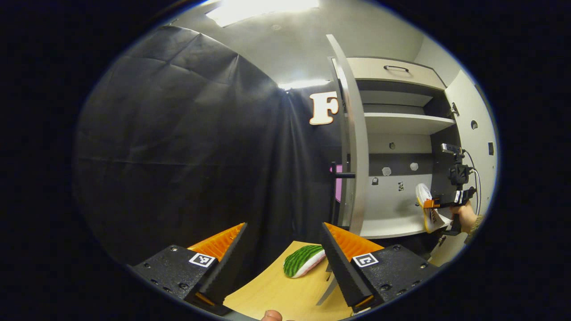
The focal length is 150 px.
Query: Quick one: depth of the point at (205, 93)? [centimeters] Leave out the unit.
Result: 44.6
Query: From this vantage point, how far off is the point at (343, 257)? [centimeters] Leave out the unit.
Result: 7.2
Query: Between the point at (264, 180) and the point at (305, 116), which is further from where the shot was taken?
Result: point at (305, 116)
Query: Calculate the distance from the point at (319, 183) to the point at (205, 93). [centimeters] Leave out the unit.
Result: 103.2
